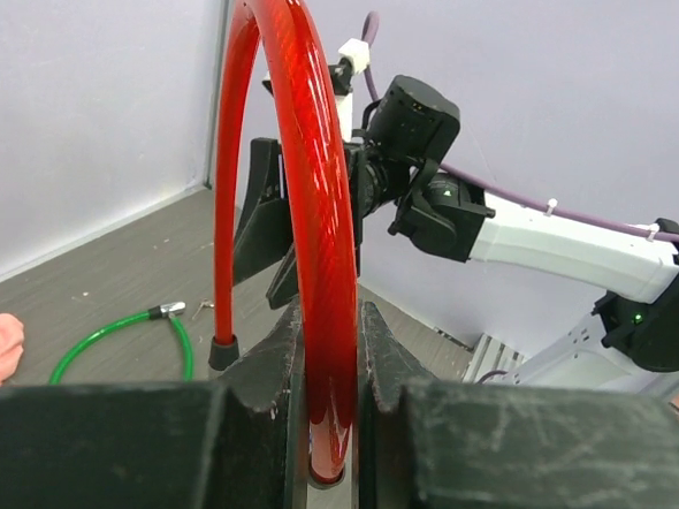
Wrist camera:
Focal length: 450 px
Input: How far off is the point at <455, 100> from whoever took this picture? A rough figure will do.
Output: roughly 76 cm
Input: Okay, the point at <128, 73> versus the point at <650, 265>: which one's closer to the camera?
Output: the point at <650, 265>
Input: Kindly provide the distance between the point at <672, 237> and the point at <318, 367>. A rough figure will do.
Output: roughly 46 cm
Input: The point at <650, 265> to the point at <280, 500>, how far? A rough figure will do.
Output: roughly 45 cm
